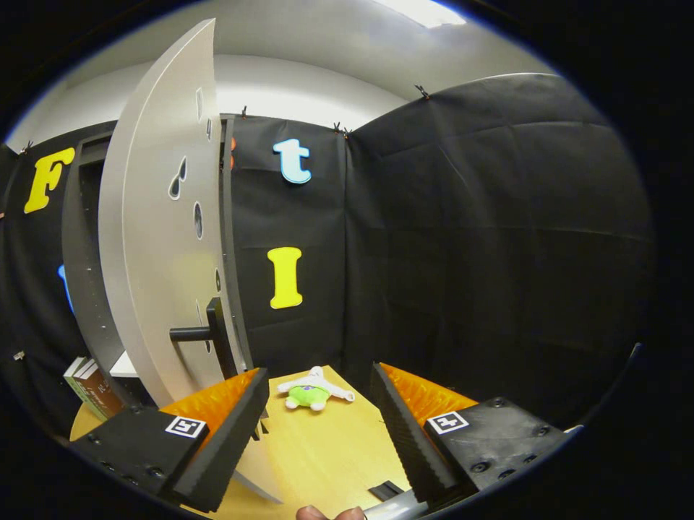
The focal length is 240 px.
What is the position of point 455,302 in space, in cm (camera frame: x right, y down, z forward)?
(38.6, 16.8, 76.6)

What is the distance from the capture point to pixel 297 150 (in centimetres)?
101.5

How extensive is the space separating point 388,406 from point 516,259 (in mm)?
675

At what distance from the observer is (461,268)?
2.424ft

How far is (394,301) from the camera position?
1.044m

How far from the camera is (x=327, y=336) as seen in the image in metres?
1.164

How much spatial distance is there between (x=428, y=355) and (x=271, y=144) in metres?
1.260

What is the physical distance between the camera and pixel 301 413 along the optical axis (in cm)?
52.2

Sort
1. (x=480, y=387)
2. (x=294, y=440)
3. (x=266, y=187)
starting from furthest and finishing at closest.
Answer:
(x=266, y=187) > (x=480, y=387) > (x=294, y=440)

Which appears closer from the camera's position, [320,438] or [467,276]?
[320,438]

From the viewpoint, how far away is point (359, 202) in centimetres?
117.7

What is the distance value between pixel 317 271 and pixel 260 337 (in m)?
0.444

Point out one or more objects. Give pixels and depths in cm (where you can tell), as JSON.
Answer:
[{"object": "dark handle", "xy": [205, 334]}, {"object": "light shelf", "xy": [124, 367]}, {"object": "cabinet door", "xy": [160, 238]}, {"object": "small plush toy", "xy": [314, 391], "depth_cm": 55.2}, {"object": "pale wooden table", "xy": [319, 455]}]

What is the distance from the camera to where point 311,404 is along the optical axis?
20.61 inches

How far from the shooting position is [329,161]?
112.6 centimetres

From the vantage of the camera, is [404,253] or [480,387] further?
[404,253]

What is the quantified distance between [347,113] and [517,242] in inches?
49.87

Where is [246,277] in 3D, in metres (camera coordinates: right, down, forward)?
(-0.410, 0.082, 0.910)
